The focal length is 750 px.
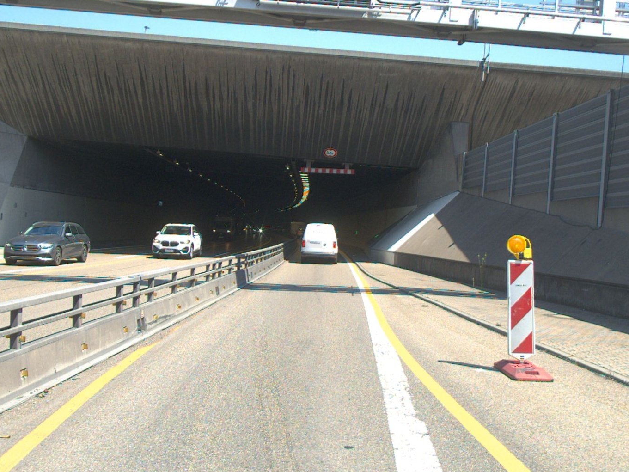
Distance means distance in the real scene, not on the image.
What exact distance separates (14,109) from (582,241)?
97.8 ft

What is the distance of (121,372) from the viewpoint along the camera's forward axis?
7990 millimetres

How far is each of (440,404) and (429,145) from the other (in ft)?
109

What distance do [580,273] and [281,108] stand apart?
71.6 feet

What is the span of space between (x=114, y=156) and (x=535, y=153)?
29655mm

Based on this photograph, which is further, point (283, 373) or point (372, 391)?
point (283, 373)

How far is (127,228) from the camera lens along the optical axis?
207 feet

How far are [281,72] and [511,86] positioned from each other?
430 inches

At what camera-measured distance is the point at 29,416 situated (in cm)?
601

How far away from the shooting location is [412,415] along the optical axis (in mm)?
6600

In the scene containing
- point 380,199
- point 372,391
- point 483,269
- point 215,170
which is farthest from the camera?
point 380,199

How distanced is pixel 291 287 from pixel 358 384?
13.6 meters

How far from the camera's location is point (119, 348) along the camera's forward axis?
360 inches

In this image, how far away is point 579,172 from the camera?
22075 millimetres

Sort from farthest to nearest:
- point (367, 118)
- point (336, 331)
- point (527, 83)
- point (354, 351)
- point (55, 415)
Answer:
point (367, 118) > point (527, 83) > point (336, 331) > point (354, 351) > point (55, 415)

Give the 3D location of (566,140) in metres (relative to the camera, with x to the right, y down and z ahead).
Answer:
(7.75, -2.80, 23.28)

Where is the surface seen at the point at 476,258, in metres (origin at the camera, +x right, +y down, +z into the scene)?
(5.52, 0.72, 25.80)

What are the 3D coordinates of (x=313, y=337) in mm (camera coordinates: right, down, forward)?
(-15, 1451, 11259)

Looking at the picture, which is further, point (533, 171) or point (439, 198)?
point (439, 198)

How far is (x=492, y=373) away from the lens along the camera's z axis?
8.90m

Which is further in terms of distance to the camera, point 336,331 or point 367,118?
point 367,118

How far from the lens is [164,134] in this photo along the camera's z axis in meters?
39.4

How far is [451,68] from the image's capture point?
1378 inches
